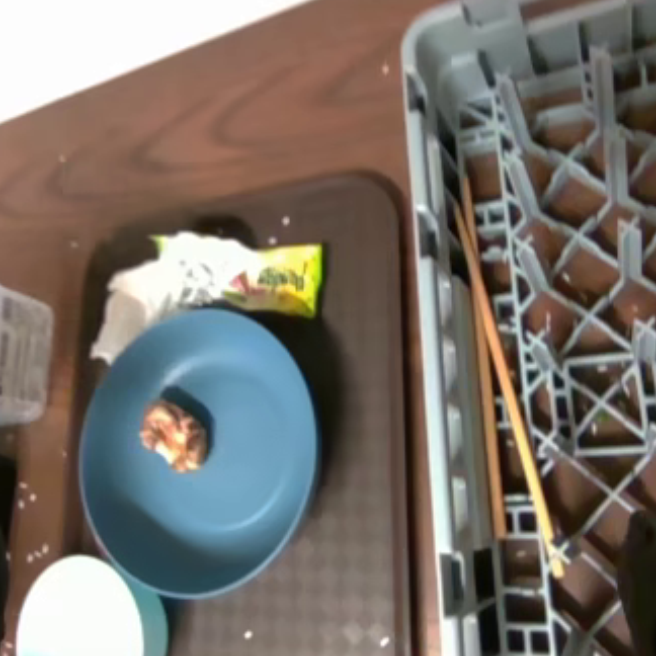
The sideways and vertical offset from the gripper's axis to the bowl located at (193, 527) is 0.10 metres to the left and 0.28 metres down.
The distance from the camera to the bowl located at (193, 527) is 0.50 metres.
